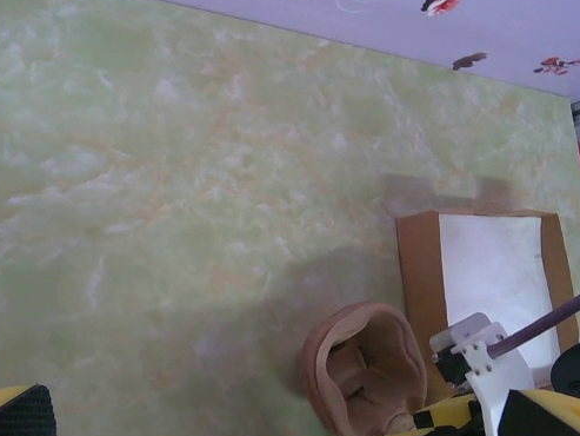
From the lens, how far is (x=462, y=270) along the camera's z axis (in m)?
0.513

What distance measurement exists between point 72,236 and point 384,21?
373mm

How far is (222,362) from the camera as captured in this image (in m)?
0.376

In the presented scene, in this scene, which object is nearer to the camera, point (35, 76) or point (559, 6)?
point (35, 76)

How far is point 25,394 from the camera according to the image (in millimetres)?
81

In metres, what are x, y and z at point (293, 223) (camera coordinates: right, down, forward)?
(0.003, 0.005, 0.439)

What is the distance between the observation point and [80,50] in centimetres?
36.8

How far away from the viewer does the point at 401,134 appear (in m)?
0.537

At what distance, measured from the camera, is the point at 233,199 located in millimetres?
411

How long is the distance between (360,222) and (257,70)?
183 mm

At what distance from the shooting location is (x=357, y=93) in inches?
20.26

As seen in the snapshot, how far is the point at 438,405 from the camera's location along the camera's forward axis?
14.23 inches

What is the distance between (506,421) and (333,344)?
0.292 m

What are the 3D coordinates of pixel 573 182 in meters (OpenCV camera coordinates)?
(0.423, -0.053, 0.707)

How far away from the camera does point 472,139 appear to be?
60.2cm

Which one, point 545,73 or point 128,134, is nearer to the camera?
point 128,134

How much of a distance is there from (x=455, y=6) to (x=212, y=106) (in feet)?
0.887

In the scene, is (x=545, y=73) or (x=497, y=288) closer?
(x=497, y=288)

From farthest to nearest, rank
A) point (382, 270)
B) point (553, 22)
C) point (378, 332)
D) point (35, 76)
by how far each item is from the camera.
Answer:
1. point (553, 22)
2. point (382, 270)
3. point (378, 332)
4. point (35, 76)

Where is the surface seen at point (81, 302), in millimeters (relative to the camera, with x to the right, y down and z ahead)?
(-153, 62, 331)

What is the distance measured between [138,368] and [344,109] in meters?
0.329

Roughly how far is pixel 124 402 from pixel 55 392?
0.048m

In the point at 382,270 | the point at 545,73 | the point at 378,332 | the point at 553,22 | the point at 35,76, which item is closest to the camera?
the point at 35,76
